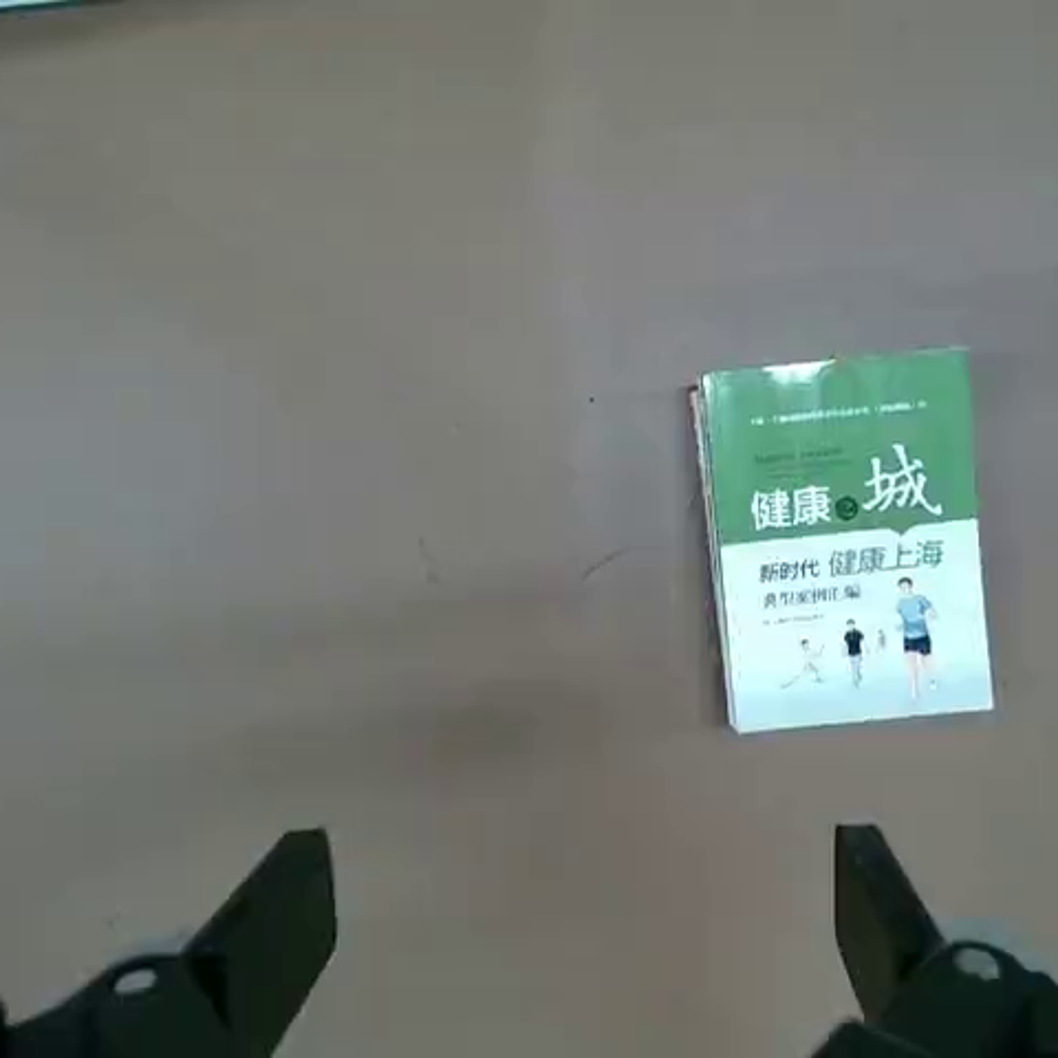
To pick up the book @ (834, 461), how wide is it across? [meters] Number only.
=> 0.176
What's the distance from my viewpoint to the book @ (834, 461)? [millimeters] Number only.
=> 557
